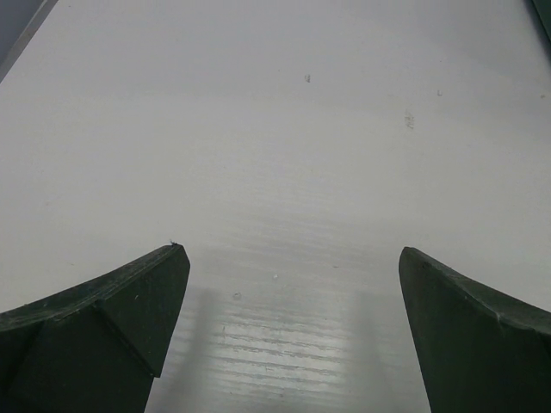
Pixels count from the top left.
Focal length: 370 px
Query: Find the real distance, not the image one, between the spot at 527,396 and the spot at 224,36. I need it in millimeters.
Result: 280 millimeters
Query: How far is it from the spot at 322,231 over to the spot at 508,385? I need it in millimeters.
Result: 141 millimeters
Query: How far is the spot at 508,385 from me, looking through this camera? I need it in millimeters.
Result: 64 millimeters
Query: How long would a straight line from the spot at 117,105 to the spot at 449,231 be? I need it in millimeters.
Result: 217 millimeters
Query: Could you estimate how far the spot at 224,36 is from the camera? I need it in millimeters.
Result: 277 millimeters
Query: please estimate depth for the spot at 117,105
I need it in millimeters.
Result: 246 millimeters
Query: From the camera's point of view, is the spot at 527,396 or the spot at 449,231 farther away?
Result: the spot at 449,231
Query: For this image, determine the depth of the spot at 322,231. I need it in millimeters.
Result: 203 millimeters
